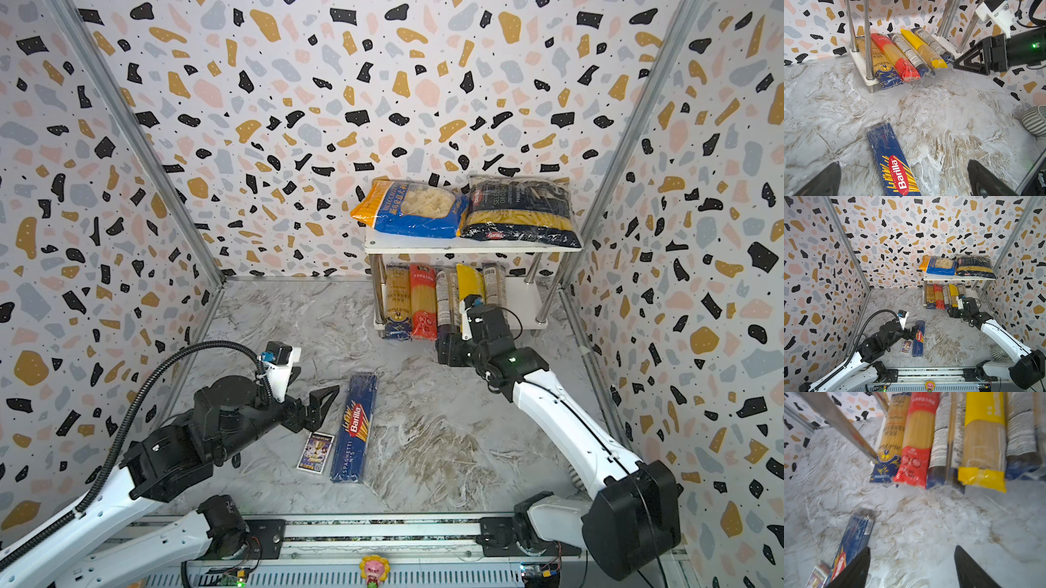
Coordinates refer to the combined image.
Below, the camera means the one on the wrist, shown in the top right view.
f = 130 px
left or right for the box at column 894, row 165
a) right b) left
b)

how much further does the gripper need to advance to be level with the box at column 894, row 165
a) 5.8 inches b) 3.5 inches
a)

